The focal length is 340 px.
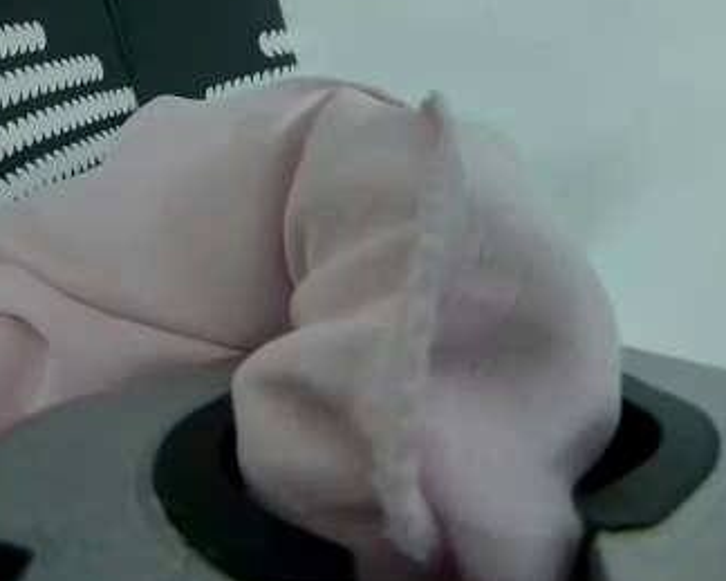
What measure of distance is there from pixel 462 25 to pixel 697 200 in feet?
2.208

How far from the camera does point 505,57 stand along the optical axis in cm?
44.3

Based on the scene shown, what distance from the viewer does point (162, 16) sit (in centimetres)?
44.6

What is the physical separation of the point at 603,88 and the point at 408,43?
379mm

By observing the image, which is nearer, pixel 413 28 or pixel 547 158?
pixel 413 28

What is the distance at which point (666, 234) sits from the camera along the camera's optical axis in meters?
0.592

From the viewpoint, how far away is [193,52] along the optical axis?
48.5 cm

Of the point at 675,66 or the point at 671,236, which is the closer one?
the point at 675,66

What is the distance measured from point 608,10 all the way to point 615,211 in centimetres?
42.5

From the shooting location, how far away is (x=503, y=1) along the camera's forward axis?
381mm

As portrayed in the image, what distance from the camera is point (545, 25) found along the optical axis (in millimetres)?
388

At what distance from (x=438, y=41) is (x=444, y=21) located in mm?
38

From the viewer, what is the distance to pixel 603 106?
1.483 ft

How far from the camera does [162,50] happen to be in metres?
0.483

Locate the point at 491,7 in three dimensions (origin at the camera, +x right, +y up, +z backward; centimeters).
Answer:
(19.7, 45.7, -39.3)

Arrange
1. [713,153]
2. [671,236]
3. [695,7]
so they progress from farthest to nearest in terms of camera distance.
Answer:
[671,236], [713,153], [695,7]

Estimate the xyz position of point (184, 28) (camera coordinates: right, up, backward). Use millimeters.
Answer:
(-342, 417, -459)

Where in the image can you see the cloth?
[330, 281]
